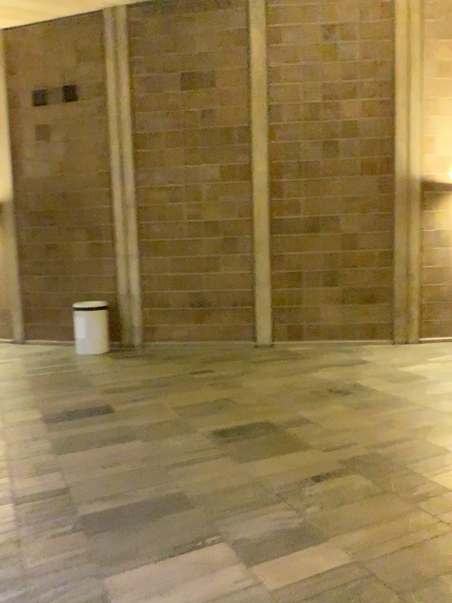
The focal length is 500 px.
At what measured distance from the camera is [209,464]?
3316 mm

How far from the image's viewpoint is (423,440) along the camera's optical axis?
3572 mm

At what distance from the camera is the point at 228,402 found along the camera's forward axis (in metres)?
4.61

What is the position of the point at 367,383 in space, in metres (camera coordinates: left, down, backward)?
(-1.40, 0.88, -4.95)

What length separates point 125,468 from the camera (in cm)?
327

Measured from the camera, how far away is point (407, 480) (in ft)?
9.86

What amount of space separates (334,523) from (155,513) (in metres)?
0.94

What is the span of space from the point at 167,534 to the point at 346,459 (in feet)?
4.50

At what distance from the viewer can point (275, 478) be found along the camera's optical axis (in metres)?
3.08

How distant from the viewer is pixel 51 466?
3.33 m

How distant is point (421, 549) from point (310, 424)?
1665 millimetres

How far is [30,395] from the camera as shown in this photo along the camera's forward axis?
488 centimetres

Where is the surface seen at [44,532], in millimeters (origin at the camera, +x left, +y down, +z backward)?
(914, 1203, -2547)

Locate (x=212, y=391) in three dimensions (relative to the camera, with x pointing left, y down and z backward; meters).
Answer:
(0.13, 0.95, -4.98)

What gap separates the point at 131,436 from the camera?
3.85m
